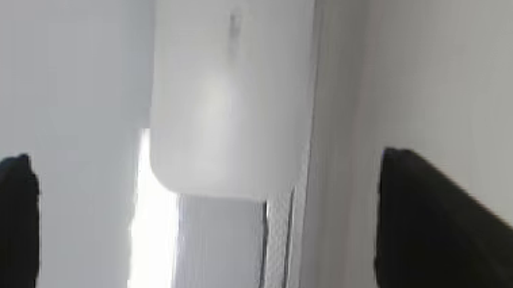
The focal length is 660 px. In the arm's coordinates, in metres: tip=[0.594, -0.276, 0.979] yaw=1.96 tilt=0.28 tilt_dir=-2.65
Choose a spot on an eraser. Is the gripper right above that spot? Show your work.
Eraser: at (236, 33)
Going straight down, the gripper lands at: (209, 68)
Offset right in the picture ≈ 0.011 m
Offset up in the picture ≈ 0.014 m
Picture right, in the arm's axes = (cos(yaw), sin(yaw)) = (cos(1.96), sin(1.96)) = (-0.379, 0.925)
Picture up, in the arm's axes = (-sin(yaw), cos(yaw)) = (-0.925, -0.379)
Move = offset right × picture right + offset up × picture up = 0.011 × (-0.379, 0.925) + 0.014 × (-0.925, -0.379) = (-0.017, 0.005) m
New position = tip + move = (0.594, -0.276) + (-0.017, 0.005) = (0.577, -0.271) m
Length of the move = √((-0.017)² + 0.005²) = 0.018 m
Lined up (within 0.02 m)? 0.018 < 0.02, so yes
